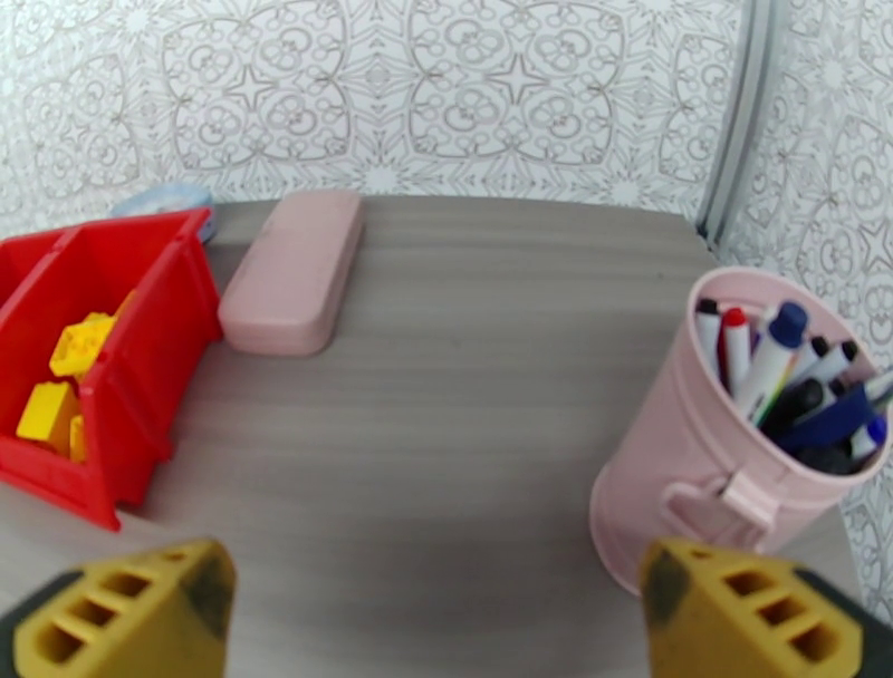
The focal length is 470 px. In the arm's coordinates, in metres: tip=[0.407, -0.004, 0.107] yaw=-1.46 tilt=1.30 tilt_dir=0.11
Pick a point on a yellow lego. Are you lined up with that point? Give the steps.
Yellow lego: pixel (54, 415)
Going straight down, the gripper lands at: (451, 644)
Gap right in the picture ≈ -0.215 m
Gap up in the picture ≈ 0.074 m
Picture right, in the arm's axes = (cos(yaw), sin(yaw)) = (cos(-1.46), sin(-1.46)) = (0.111, -0.994)
Picture up, in the arm's axes = (-sin(yaw), cos(yaw)) = (0.994, 0.111)
Move = gap right × picture right + gap up × picture up = -0.215 × (0.111, -0.994) + 0.074 × (0.994, 0.111) = (0.050, 0.222) m
Target = tip + move = (0.407, -0.004) + (0.050, 0.222) = (0.457, 0.218) m
Distance to move = √(0.050² + 0.222²) = 0.228 m
Lined up (within 0.02 m)? 0.228 ≥ 0.02, so no
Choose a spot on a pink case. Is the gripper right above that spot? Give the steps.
Pink case: pixel (280, 302)
Going straight down, the gripper lands at: (451, 644)
Gap right in the picture ≈ -0.095 m
Gap up in the picture ≈ 0.172 m
Picture right, in the arm's axes = (cos(yaw), sin(yaw)) = (cos(-1.46), sin(-1.46)) = (0.111, -0.994)
Picture up, in the arm's axes = (-sin(yaw), cos(yaw)) = (0.994, 0.111)
Move = gap right × picture right + gap up × picture up = -0.095 × (0.111, -0.994) + 0.172 × (0.994, 0.111) = (0.160, 0.114) m
Target = tip + move = (0.407, -0.004) + (0.160, 0.114) = (0.567, 0.110) m
Distance to move = √(0.160² + 0.114²) = 0.196 m
Lined up (within 0.02 m)? 0.196 ≥ 0.02, so no
